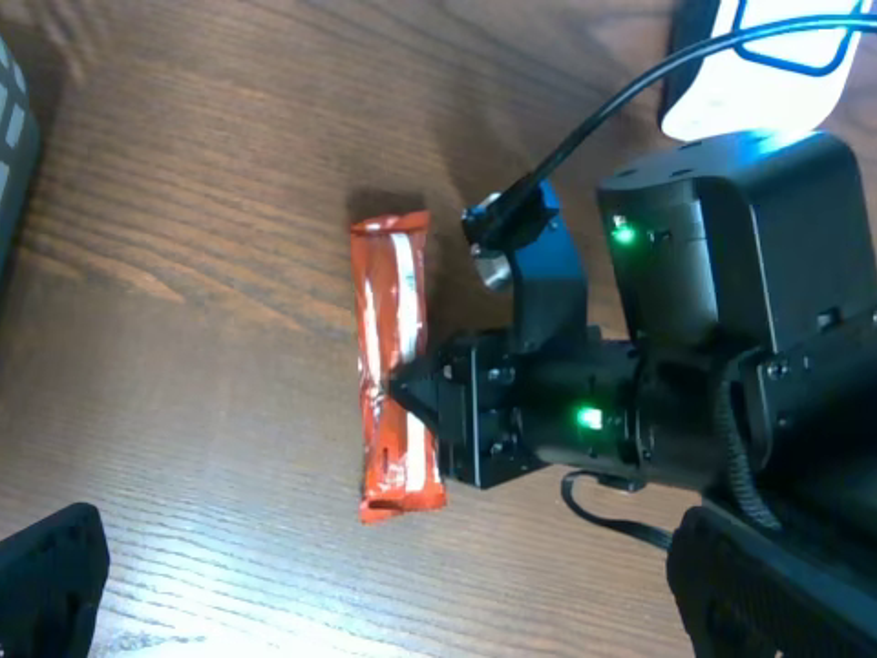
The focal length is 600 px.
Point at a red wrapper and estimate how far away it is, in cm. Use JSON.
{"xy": [402, 476], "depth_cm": 33.6}
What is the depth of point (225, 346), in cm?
35.5
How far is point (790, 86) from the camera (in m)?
0.347
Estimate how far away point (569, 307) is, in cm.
26.8
